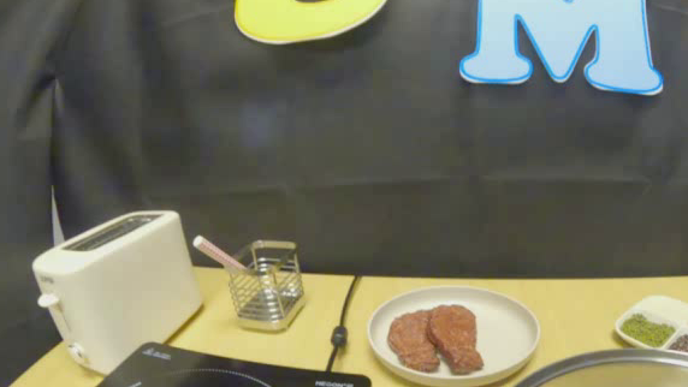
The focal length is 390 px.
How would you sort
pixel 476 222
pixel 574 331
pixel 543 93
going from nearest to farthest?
pixel 574 331, pixel 543 93, pixel 476 222

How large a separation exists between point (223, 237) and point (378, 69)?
470 mm

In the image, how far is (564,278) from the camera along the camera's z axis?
2.005ft

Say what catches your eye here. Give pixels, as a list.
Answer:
- wire holder [266,284]
- white toaster [113,287]

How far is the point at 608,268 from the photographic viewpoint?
58.2 cm

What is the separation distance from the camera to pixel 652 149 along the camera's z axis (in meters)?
0.52

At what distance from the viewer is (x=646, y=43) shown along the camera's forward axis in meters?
0.49

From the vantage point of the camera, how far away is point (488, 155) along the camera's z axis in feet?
2.01

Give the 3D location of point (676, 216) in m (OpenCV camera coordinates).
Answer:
(0.613, 0.029, 0.521)

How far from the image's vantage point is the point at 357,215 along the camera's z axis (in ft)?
2.27

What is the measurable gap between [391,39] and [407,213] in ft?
1.15

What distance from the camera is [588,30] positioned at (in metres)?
0.52

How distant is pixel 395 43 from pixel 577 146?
1.224ft

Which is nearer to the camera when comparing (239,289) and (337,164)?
(239,289)

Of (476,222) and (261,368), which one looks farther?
(476,222)

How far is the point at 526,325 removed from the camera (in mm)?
421

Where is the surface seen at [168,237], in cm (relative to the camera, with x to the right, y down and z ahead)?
(-26.3, 6.2, 52.7)

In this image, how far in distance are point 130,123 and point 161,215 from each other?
0.36m
